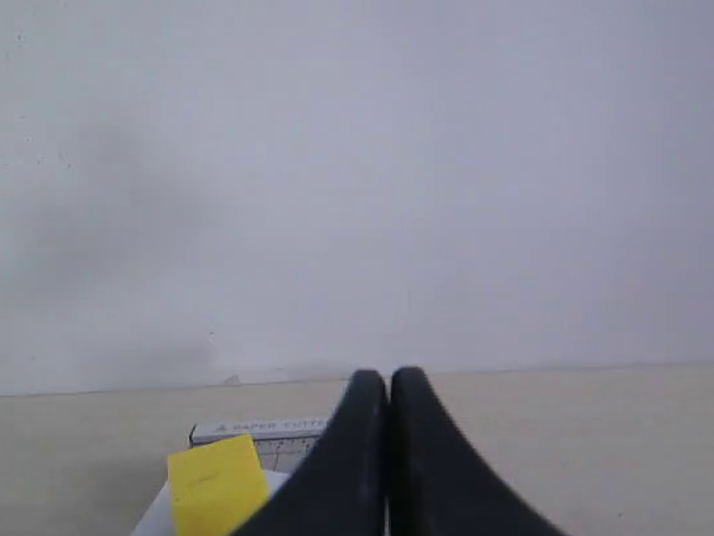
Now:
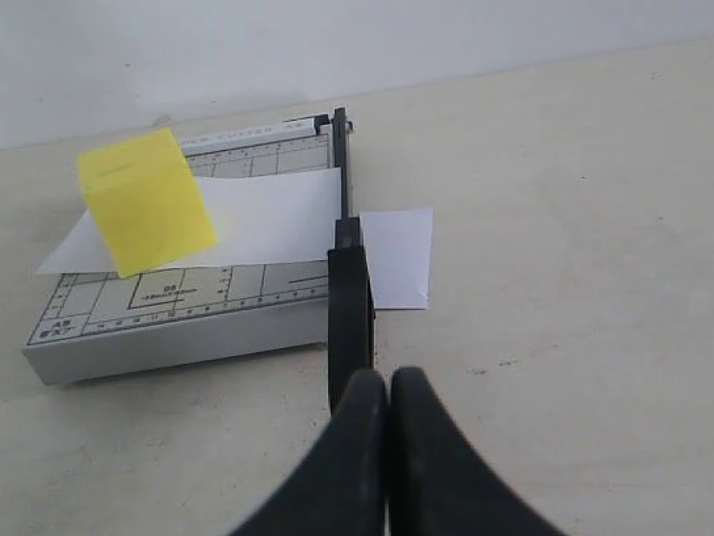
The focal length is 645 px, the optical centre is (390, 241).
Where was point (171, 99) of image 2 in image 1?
[242, 363]
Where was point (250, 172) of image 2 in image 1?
hidden
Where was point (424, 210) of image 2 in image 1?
hidden
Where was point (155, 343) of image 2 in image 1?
out of view
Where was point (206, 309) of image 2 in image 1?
out of view
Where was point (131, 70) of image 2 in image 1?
[213, 337]
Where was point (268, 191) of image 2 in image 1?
hidden
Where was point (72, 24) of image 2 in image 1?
[173, 297]
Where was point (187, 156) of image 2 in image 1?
[254, 442]
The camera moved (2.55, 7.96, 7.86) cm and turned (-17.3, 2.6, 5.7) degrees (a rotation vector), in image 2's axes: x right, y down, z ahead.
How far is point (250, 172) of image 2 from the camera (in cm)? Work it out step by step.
Same point in image 1: hidden, so can't triangulate
Depth ≈ 48.3 cm
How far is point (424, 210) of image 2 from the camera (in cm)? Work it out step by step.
Same point in image 1: hidden, so can't triangulate
Depth ≈ 48.0 cm
